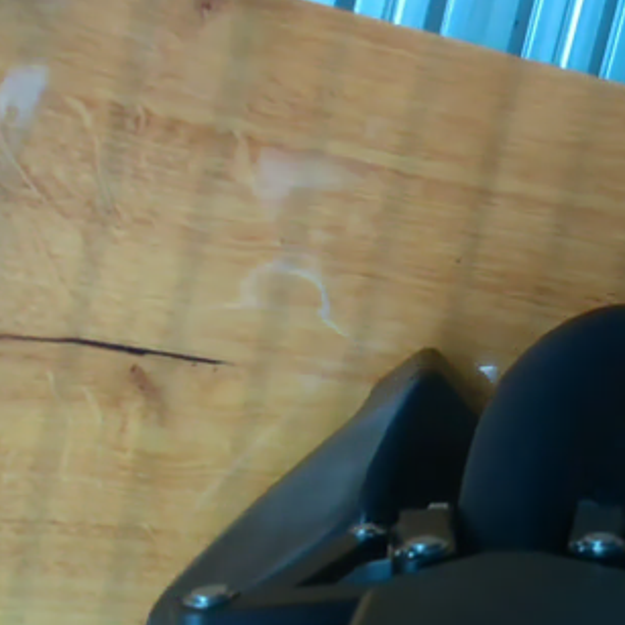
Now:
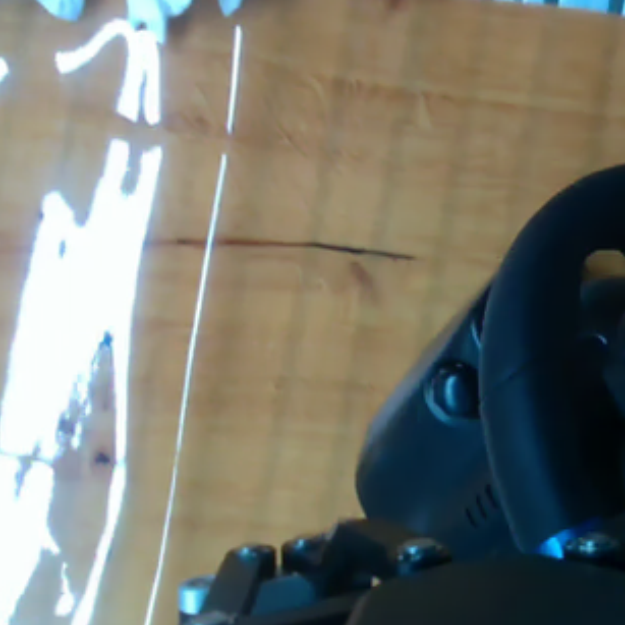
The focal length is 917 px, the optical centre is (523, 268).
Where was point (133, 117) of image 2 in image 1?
out of view
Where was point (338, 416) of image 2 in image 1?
[108, 568]
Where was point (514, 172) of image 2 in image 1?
[368, 255]
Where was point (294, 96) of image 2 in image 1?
[47, 126]
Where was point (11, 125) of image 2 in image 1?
out of view
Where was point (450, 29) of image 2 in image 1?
[290, 50]
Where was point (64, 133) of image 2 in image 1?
out of view
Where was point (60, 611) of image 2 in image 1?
out of view
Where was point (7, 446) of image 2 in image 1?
out of view
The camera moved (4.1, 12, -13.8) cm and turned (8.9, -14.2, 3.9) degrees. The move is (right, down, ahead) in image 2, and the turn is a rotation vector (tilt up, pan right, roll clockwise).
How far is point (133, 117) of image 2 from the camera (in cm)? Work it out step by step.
Same point in image 1: out of view, so can't triangulate
Depth: about 56.6 cm
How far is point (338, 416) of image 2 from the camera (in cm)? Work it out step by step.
Same point in image 1: (108, 568)
Lens distortion: small
Corrected for the turn = (108, 568) rotated by (-8.9, 14.2, -3.9) degrees = (367, 726)
Parallax in y = 726 - 416 = 310 px
Pixels from centre = 726 - 268 = 458 px
Depth = (focal length * move down - pixels from centre * move ahead) / parallax = (917 * 12 - 458 * (-13.8)) / 310 = (11004 - (-6320.4)) / 310 = 17324.4 / 310 = 55.9 cm
